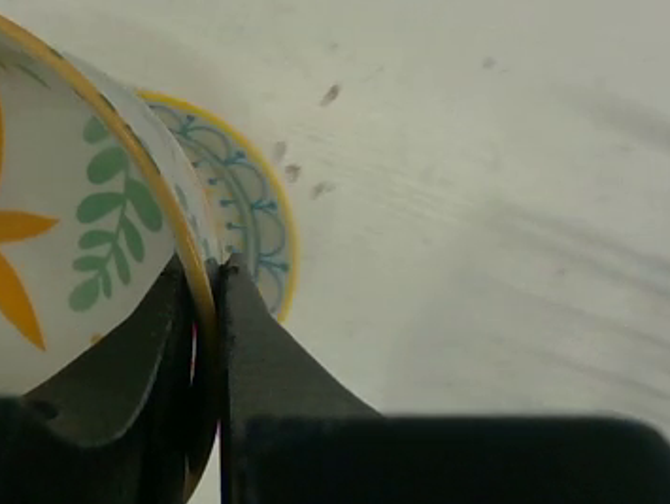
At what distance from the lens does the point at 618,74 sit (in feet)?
1.128

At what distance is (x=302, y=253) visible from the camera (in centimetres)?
32.6

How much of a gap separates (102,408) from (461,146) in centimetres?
27.7

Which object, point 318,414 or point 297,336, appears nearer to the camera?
point 318,414

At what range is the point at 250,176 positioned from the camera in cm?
30.1

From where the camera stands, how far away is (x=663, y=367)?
37.8 centimetres

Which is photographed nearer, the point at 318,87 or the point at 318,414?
the point at 318,414

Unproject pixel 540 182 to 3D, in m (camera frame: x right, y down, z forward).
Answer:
(0.092, -0.032, 0.345)

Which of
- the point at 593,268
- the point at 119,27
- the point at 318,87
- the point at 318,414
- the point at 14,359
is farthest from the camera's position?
the point at 593,268

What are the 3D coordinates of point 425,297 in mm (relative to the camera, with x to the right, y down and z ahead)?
(40, 20, 344)

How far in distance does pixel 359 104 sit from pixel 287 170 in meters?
0.042

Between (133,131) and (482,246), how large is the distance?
9.27 inches

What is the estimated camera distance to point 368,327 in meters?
0.340

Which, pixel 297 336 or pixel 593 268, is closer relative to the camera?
pixel 297 336

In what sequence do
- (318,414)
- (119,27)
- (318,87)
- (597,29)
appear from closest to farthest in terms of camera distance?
(318,414) < (119,27) < (318,87) < (597,29)

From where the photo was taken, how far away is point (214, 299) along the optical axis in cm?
12.8

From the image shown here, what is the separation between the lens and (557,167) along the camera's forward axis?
34.6 centimetres

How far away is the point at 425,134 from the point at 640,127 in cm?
10.3

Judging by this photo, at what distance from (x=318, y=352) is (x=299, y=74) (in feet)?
0.405

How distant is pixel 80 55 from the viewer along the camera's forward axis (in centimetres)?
28.9

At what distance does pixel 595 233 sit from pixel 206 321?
0.272 meters

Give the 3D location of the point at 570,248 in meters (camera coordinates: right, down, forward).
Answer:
(0.108, -0.003, 0.355)

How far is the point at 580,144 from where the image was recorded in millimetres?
346
